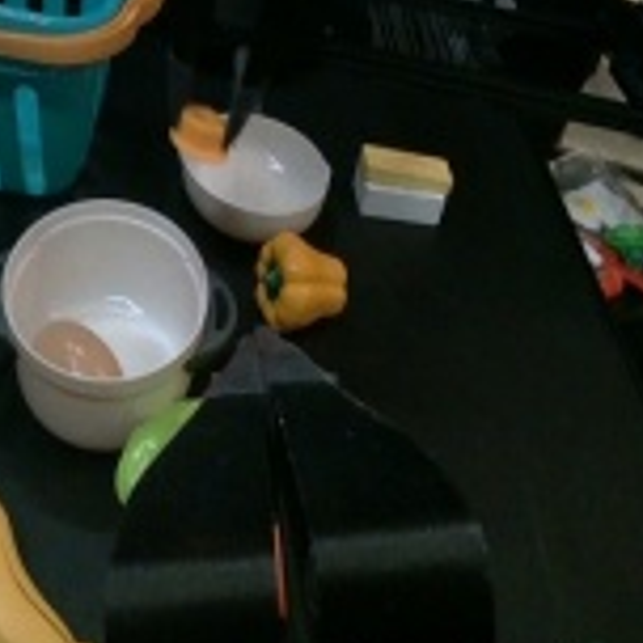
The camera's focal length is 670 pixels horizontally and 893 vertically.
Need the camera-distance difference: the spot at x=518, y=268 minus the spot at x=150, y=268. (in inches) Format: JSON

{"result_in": 6}

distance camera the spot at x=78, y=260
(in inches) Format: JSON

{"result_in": 15}

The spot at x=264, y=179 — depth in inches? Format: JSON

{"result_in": 20}

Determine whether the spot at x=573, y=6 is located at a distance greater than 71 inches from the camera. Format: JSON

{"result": false}

